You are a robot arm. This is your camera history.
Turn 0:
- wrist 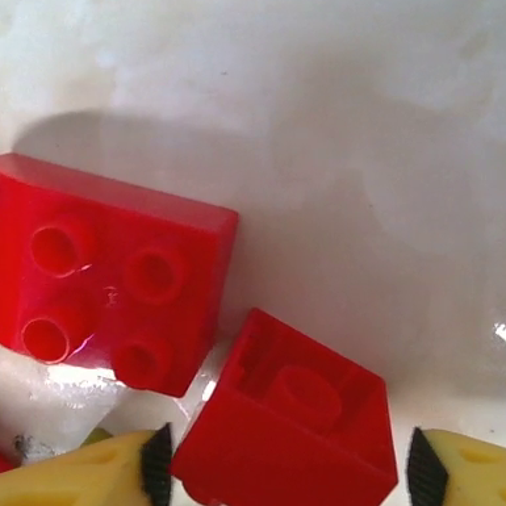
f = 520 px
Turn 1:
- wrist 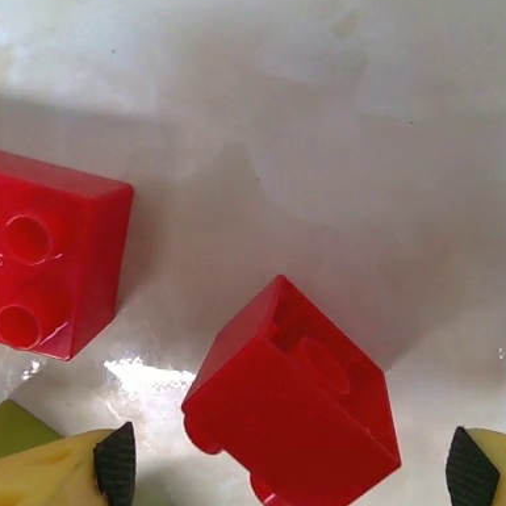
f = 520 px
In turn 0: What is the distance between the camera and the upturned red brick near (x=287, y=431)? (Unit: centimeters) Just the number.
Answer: 8.2
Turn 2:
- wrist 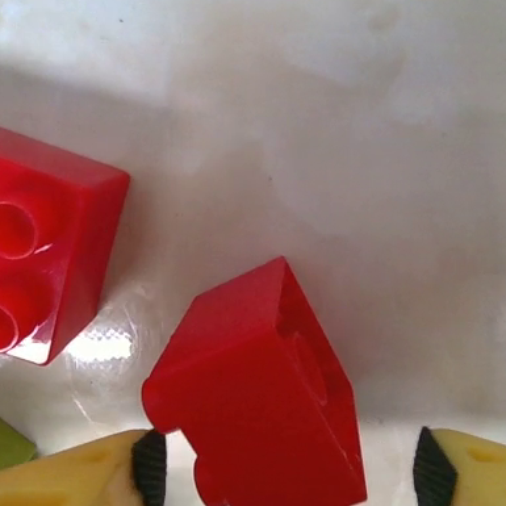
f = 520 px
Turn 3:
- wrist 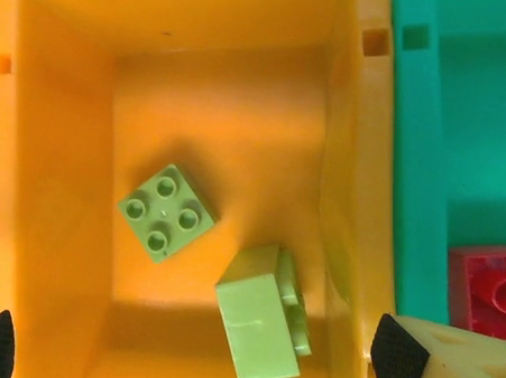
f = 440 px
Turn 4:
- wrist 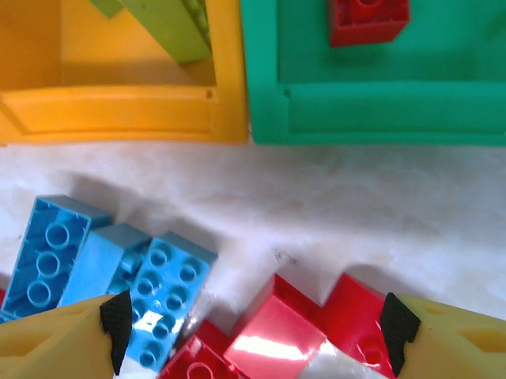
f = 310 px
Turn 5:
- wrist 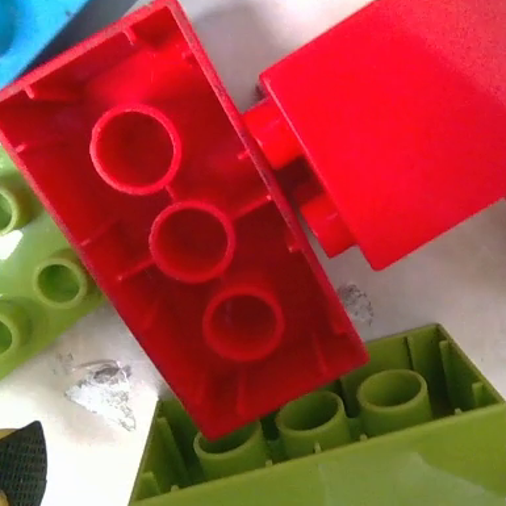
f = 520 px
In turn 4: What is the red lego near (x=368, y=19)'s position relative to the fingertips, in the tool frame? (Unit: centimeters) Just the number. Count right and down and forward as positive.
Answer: 5.0, -8.2, 8.7
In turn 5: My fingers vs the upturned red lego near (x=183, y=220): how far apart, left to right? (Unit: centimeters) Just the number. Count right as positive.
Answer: -1.7
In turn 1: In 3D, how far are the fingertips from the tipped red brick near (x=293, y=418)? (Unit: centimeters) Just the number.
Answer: 1.5
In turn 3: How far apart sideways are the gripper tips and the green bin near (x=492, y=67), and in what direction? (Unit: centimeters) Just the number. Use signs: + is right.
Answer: 12.4
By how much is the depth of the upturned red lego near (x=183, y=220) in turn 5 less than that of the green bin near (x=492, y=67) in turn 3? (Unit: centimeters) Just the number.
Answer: 9.4
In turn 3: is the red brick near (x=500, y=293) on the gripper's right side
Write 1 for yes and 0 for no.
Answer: 1
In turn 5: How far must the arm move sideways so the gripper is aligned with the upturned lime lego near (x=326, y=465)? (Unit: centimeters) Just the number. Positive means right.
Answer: 0.6
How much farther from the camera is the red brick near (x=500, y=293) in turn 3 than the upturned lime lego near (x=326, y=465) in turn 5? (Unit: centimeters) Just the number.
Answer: 7.4
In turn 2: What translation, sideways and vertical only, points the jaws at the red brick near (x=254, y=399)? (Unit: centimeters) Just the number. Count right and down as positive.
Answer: -0.5, -2.3
